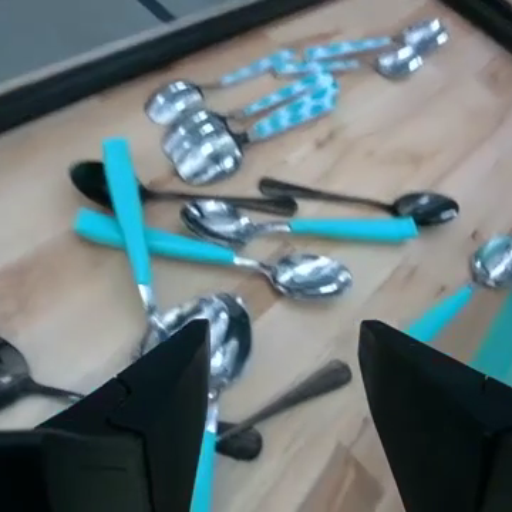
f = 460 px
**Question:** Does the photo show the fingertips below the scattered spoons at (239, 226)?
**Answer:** Yes.

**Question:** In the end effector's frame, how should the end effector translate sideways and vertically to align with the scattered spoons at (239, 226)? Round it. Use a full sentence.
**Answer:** The in-plane displacement from the gripper axis to the scattered spoons at (239, 226) amounts to 0.01 meters left and 0.04 meters down.

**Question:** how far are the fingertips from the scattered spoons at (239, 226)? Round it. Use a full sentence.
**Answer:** The straight-line distance between the gripper tips and the scattered spoons at (239, 226) is 0.23 meters.

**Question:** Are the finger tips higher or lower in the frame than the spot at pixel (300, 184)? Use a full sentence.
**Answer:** In the frame, the finger tips appear lower than the spot at pixel (300, 184).

